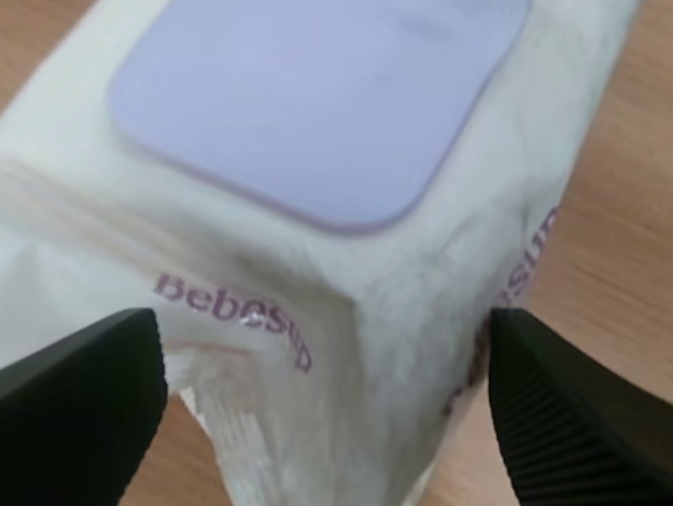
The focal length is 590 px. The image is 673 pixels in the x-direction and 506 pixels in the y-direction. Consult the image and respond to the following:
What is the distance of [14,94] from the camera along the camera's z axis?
209 millimetres

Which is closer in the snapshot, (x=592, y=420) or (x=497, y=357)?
(x=592, y=420)

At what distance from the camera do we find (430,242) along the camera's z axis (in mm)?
105

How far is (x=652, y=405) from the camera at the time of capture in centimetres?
7.2

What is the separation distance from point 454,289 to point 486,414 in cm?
7.7

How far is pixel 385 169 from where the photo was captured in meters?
0.102

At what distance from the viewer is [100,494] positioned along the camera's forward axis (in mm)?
101

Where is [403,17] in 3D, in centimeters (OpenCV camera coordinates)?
(1.4, -4.9, 11.8)

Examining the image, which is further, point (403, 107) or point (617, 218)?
point (617, 218)

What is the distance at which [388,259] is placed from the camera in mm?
103

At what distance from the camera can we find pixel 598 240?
0.187 meters

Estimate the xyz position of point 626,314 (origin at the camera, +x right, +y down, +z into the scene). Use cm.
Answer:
(9.1, 2.0, 17.9)

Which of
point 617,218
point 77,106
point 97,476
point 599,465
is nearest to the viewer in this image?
point 599,465

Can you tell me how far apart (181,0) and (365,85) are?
0.044 meters

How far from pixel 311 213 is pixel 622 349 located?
12.4 cm

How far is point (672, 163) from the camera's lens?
195mm

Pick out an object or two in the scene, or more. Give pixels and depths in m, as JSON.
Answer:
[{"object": "wet wipes pack", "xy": [557, 111], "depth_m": 0.119}]

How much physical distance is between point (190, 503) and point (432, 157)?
118 millimetres
